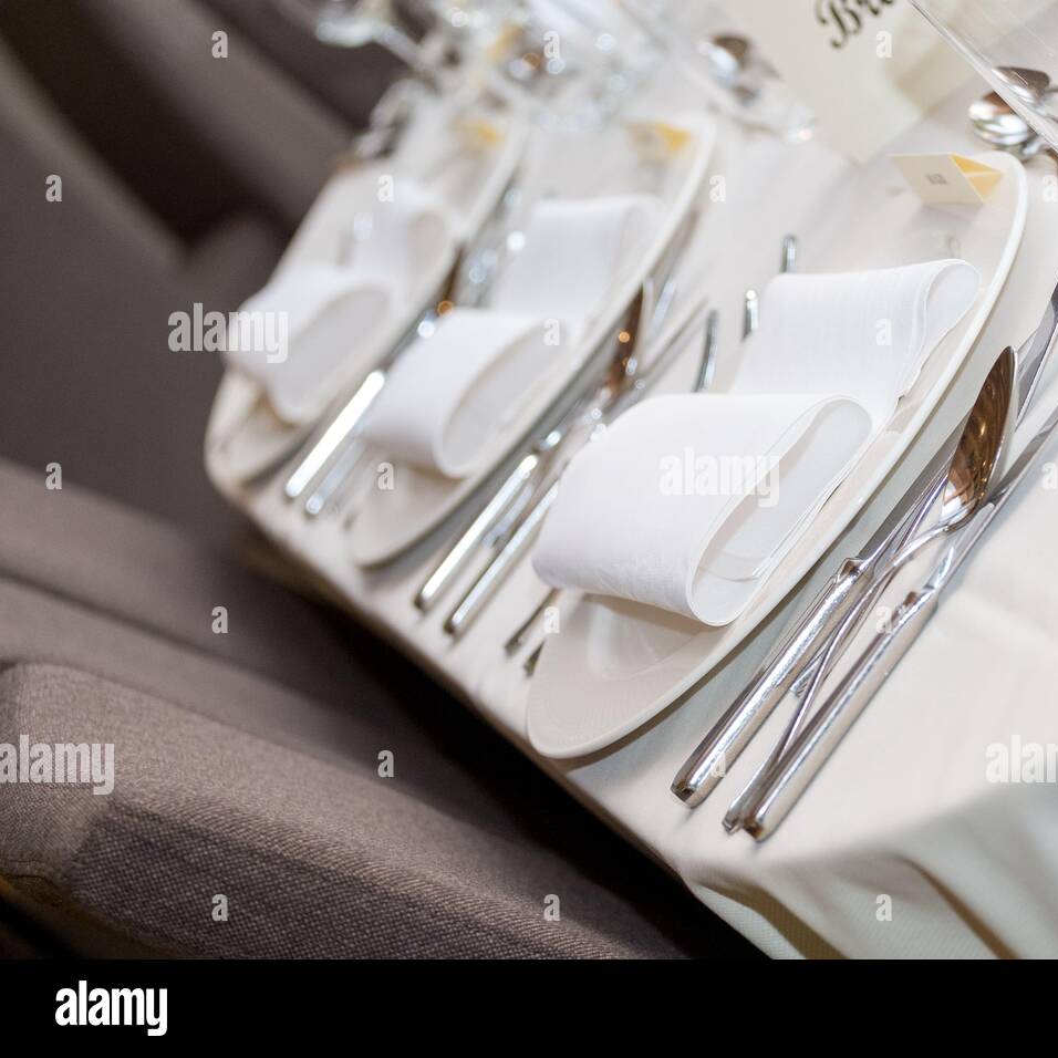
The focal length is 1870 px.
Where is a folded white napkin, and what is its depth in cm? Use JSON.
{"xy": [749, 442], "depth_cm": 65.3}
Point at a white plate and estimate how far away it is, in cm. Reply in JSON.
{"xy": [676, 650], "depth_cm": 67.9}
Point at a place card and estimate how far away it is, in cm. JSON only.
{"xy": [947, 178], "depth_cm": 73.9}
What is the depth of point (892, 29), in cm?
81.7
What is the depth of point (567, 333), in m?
0.932
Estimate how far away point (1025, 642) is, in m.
0.602
